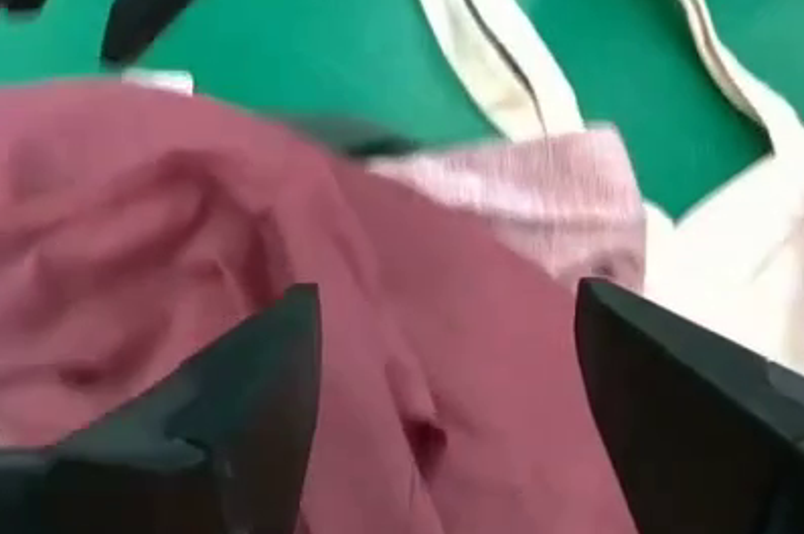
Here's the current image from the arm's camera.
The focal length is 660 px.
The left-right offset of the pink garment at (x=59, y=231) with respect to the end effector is 98 mm to the left.
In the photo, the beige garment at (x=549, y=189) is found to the right of the gripper.
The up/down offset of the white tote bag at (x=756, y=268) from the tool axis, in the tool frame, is 87 mm down.
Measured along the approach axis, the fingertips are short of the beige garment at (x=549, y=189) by 121 mm.
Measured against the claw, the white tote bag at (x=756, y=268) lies right.
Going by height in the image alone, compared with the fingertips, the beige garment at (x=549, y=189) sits higher.
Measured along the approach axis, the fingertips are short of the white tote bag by 203 mm.
